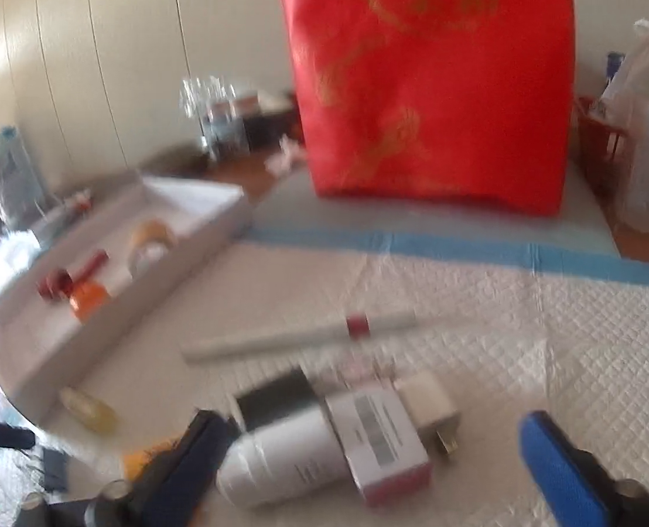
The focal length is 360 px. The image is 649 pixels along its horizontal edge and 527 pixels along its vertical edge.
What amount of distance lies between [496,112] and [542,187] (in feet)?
0.273

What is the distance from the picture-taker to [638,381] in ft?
0.501

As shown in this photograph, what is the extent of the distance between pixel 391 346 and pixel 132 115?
3.773ft

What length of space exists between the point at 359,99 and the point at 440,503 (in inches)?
12.40

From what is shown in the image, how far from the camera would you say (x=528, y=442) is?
90mm

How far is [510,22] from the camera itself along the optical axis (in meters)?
0.212

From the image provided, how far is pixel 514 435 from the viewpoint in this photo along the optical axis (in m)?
0.153

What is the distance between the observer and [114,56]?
862mm

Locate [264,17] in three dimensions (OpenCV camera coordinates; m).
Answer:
(-0.159, -0.575, 0.693)

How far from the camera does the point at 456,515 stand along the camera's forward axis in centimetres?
12.8

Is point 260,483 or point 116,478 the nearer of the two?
point 260,483

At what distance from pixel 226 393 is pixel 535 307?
0.217 m

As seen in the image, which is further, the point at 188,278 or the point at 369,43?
the point at 188,278

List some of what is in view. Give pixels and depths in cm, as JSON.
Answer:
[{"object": "white-and-pink box", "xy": [382, 439], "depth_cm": 13.8}, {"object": "red bag", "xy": [429, 69], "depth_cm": 26.5}, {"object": "white bottle", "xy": [284, 462], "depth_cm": 13.7}, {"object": "white plug", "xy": [429, 397], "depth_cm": 15.6}]

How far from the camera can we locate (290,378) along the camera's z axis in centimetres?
19.0

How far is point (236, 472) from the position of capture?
13.6 cm

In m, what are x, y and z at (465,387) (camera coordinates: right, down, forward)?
(0.079, 0.069, 0.184)

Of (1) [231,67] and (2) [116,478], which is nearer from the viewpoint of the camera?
(2) [116,478]
